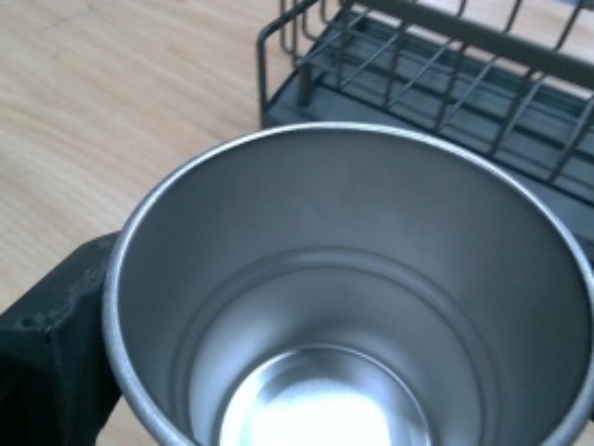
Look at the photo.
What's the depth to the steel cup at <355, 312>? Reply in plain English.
The estimated depth of the steel cup at <355, 312> from the camera is 11.8 centimetres.

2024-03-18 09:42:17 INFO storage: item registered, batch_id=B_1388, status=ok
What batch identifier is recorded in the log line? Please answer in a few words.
The identifier is B_1388.

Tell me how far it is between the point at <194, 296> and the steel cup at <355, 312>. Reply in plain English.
Between the point at <194, 296> and the steel cup at <355, 312>, the distance is 4.3 centimetres.

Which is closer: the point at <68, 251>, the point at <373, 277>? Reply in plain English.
Weighing the point at <68, 251> against the point at <373, 277> for camera distance, the nearer is the point at <373, 277>.

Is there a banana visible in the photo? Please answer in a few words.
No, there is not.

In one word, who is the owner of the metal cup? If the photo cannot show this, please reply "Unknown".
Unknown

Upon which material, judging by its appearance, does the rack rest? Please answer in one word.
Wood

